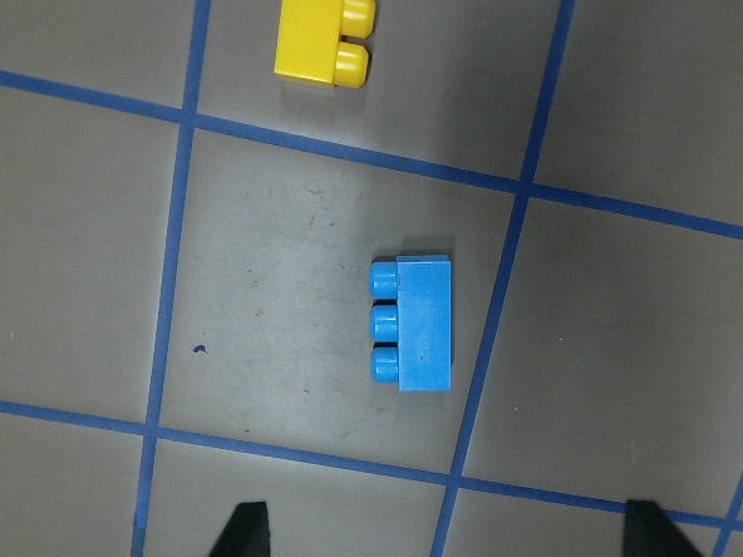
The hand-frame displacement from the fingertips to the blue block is 1 cm left, 1 cm up and 25 cm forward.
